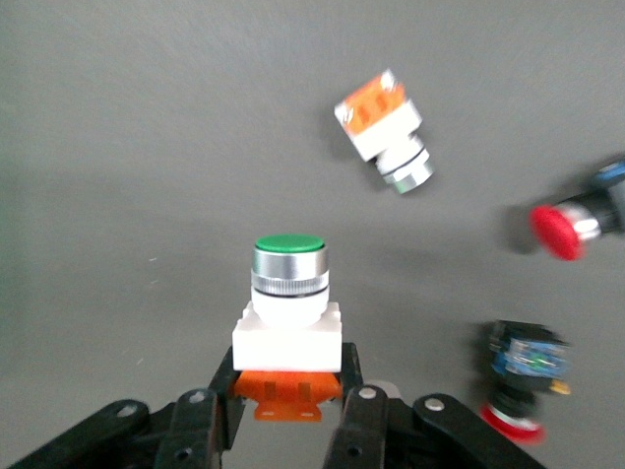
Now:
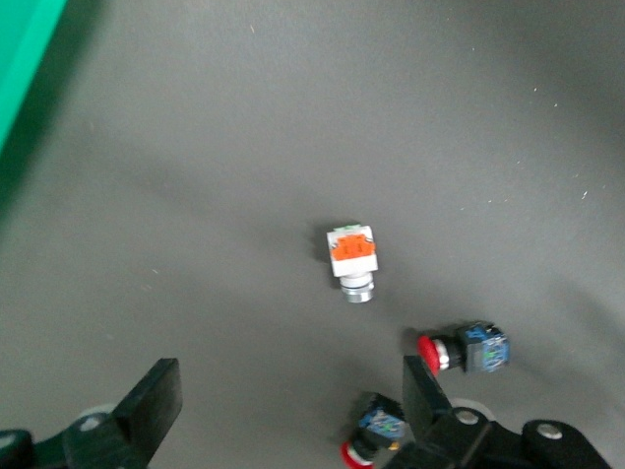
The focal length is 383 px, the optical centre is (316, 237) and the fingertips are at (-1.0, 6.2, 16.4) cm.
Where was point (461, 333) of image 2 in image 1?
[593, 182]
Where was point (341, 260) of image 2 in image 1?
[363, 131]
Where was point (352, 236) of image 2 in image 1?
[366, 91]
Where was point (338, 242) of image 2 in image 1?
[349, 110]
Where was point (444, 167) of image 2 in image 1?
out of view
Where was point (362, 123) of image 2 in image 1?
out of view
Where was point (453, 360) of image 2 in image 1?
[602, 221]
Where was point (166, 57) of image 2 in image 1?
out of view
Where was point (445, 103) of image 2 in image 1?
out of view
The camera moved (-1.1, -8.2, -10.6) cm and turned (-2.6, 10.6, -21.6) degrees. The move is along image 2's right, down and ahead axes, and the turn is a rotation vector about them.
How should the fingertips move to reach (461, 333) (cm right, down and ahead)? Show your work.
In image 1: (593, 182)
Lens distortion: small
Corrected for the turn = (593, 182) rotated by (2.6, -10.6, 21.6) degrees = (502, 254)
Disparity in y = 254 - 333 = -79 px
Pixels from centre = 254 - 237 = 17 px
Depth = (focal length * move down - pixels from centre * move ahead) / disparity = (383 * (-8.2) - 17 * (-10.6)) / (-79) = (-3140.6 - (-180.2)) / (-79) = -2960.4 / (-79) = 37.5 cm
Right of the camera = (x - centre x) * depth / focal length = (461 - 316) * 37.5 / 383 = 14.2 cm
Down from the camera = (y - centre y) * depth / focal length = (333 - 237) * 37.5 / 383 = 9.4 cm
Offset = (right, down, depth) - fingertips = (14.2, 9.4, 37.5) - (-1.0, 6.2, 16.4) = (15.2, 3.2, 21.1) cm
Would the fingertips close on that exact spot? no
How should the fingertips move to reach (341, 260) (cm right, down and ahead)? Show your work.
In image 1: (363, 131)
Lens distortion: small
Corrected for the turn = (363, 131) rotated by (2.6, -10.6, 21.6) degrees = (333, 126)
Disparity in y = 126 - 260 = -134 px
Pixels from centre = 126 - 237 = -111 px
Depth = (focal length * move down - pixels from centre * move ahead) / disparity = (383 * (-8.2) - (-111) * (-10.6)) / (-134) = (-3140.6 - 1176.6) / (-134) = -4317.2 / (-134) = 32.2 cm
Right of the camera = (x - centre x) * depth / focal length = (341 - 316) * 32.2 / 383 = 2.1 cm
Down from the camera = (y - centre y) * depth / focal length = (260 - 237) * 32.2 / 383 = 1.9 cm
Offset = (right, down, depth) - fingertips = (2.1, 1.9, 32.2) - (-1.0, 6.2, 16.4) = (3.1, -4.3, 15.8) cm
Would the fingertips close on that exact spot? no
